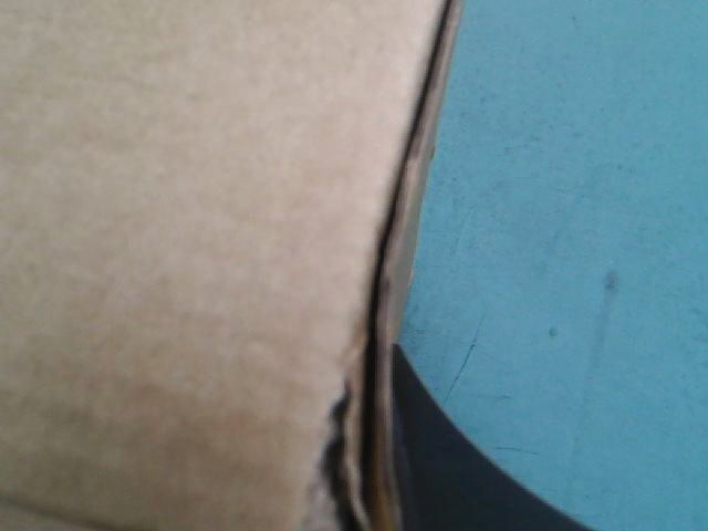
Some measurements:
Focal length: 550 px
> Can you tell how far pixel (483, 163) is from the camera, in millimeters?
281 millimetres, roughly.
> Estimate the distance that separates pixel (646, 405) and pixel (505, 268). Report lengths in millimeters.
Approximately 85 millimetres.
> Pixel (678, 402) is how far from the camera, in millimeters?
Roughly 246 millimetres.
